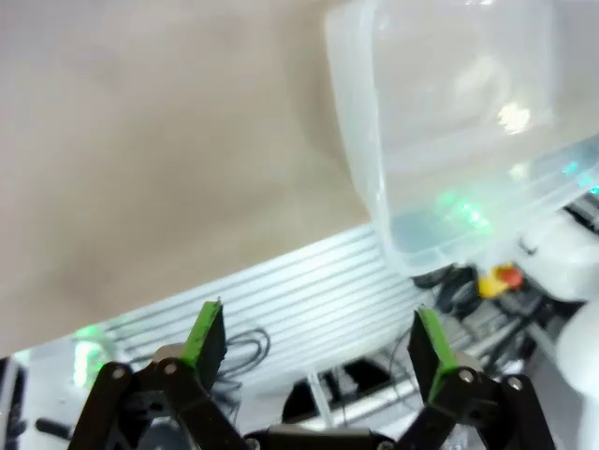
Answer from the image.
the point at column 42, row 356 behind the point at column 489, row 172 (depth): 5.8 centimetres.
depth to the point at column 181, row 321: 51.3 centimetres.
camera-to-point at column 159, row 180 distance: 25.0 centimetres.
